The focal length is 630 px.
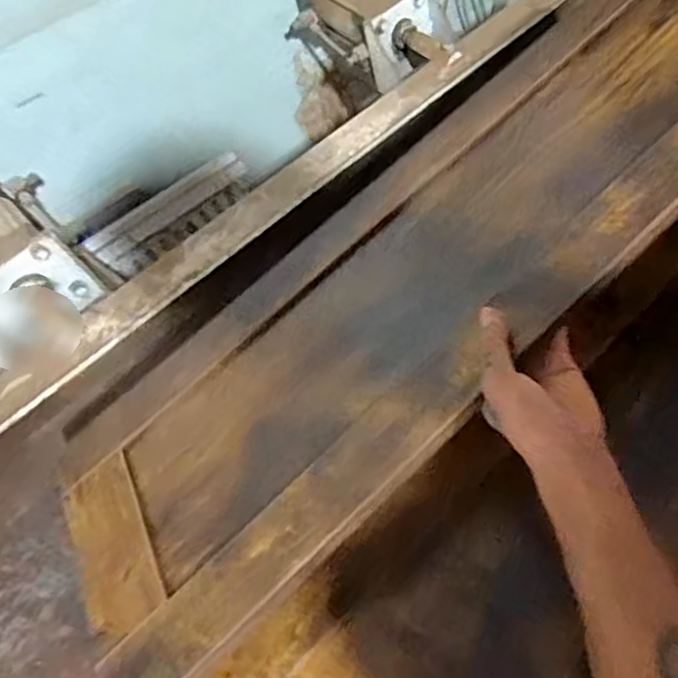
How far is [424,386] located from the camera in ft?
1.624

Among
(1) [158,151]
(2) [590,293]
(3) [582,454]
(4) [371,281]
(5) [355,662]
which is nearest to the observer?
(3) [582,454]

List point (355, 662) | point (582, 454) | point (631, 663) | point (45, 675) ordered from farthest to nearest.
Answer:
point (45, 675) > point (355, 662) > point (582, 454) > point (631, 663)

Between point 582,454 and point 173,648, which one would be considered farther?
point 173,648

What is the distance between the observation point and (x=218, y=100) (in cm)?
129.3

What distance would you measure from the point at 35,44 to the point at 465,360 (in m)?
0.942

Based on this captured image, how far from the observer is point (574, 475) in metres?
0.403

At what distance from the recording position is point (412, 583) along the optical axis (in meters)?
0.530

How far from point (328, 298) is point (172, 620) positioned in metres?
0.281

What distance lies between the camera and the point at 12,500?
0.836m

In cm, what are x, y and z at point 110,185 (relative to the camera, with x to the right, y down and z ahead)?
(-40.3, -28.9, 123.5)

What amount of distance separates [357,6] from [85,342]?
26.98 inches

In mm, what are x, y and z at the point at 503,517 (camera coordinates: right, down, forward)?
(142, 148, 533)

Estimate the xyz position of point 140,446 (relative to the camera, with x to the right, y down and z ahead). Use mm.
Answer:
(-175, 94, 646)

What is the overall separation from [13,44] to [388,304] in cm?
84.0

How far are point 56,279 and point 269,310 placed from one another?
431mm

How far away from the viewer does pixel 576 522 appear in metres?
0.394

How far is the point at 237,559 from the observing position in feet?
1.651

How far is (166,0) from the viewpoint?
111.1 cm

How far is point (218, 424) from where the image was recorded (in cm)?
59.7

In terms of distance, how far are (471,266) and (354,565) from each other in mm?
261

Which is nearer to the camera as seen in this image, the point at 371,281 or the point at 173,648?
the point at 173,648

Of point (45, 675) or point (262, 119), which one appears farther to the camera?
point (262, 119)
